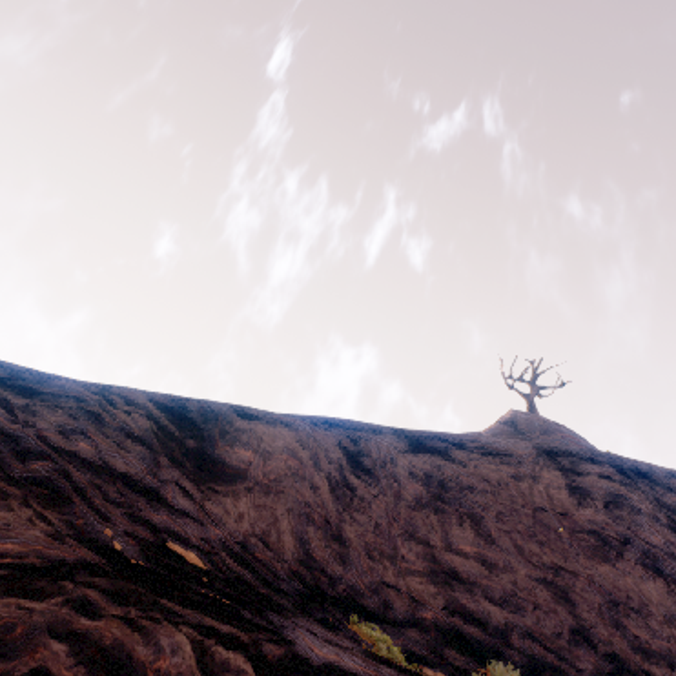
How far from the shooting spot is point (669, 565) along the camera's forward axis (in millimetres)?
9965

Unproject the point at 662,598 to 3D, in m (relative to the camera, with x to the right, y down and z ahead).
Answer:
(4.80, 3.99, 9.16)

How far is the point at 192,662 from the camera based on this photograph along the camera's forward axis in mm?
2733

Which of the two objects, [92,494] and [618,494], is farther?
[618,494]

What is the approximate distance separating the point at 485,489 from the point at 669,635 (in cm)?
313

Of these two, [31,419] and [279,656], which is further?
[31,419]

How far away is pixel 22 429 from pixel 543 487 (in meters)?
8.98

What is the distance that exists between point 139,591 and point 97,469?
2124mm

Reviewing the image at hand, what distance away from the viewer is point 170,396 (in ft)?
25.3

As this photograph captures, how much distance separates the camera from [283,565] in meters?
6.05

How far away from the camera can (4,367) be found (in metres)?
6.27

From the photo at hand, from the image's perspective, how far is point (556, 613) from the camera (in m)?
8.12

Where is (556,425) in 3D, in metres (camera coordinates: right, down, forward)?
(8.21, 3.57, 23.59)

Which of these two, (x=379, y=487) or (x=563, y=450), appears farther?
(x=563, y=450)

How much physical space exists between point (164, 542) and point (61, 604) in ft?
5.93

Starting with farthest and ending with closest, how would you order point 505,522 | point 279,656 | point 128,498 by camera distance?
point 505,522, point 128,498, point 279,656

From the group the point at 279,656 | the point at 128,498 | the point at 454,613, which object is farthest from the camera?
the point at 454,613

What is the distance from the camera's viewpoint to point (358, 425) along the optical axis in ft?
37.2

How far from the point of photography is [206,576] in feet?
13.7

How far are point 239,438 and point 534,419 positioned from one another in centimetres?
1842

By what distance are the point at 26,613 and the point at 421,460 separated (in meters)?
8.27

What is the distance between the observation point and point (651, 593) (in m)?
9.18

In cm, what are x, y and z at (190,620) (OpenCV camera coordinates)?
(-83, 160, 304)
